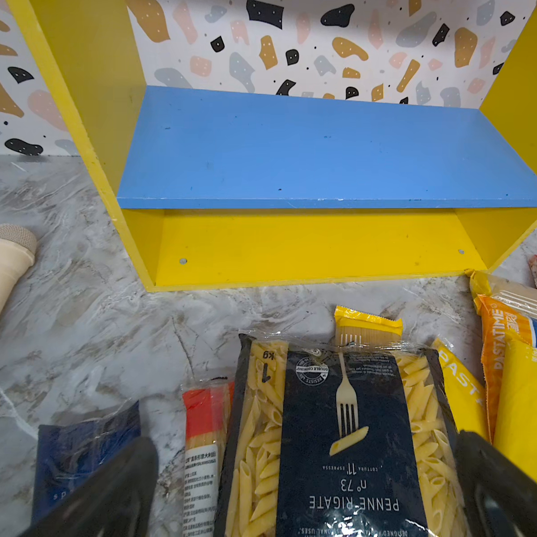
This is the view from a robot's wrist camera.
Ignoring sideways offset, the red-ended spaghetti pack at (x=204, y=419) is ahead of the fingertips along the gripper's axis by 13 centimeters.
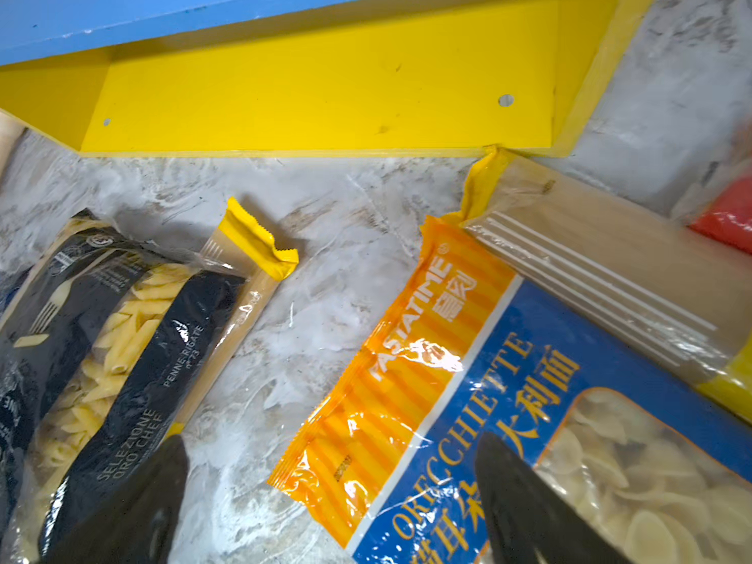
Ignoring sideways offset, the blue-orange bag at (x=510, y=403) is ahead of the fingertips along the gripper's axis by 6 centimeters.
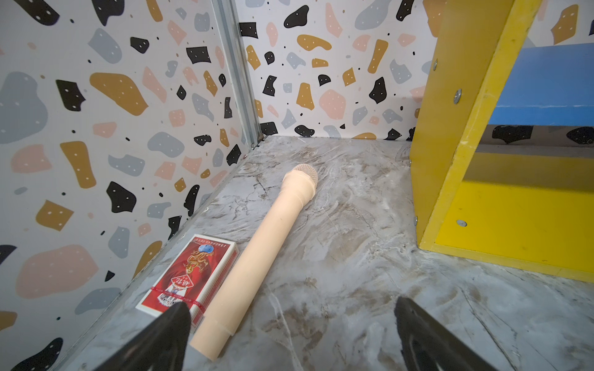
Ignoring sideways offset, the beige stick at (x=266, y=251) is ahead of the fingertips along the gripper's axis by 11 centimeters.
